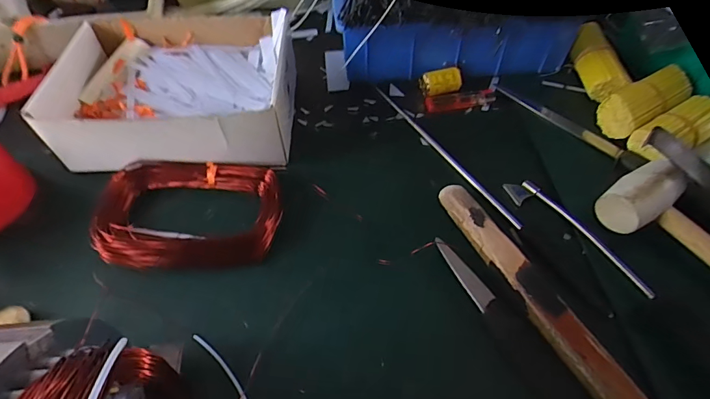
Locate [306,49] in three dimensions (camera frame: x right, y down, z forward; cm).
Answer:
(-6.9, -21.4, 58.8)

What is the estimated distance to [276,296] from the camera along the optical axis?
36.1 cm

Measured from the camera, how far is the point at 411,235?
38.7 cm

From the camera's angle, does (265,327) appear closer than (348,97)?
Yes

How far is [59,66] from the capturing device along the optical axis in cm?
43.1

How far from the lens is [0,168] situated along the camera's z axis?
383 mm

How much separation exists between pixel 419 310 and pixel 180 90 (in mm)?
353

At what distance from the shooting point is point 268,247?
387mm

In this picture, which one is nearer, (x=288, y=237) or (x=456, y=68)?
(x=288, y=237)

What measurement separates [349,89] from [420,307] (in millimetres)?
303

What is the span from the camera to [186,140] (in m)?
0.426

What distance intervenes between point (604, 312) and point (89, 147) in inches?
19.91

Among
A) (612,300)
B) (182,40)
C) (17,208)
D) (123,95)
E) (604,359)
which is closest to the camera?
(604,359)

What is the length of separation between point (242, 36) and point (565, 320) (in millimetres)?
462

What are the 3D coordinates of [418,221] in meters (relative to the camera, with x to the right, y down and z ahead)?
(0.062, 0.022, 0.401)

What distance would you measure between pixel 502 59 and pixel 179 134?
0.396 meters

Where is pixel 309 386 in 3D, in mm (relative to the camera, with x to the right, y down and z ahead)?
(-35, 144, 317)

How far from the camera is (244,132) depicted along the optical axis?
40.5 centimetres

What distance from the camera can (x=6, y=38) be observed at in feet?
1.747

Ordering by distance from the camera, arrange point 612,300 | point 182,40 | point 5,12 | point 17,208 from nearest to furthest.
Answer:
point 612,300 → point 17,208 → point 182,40 → point 5,12

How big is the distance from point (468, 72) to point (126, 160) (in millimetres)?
418

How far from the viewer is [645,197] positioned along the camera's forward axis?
360mm

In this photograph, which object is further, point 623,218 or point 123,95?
point 123,95
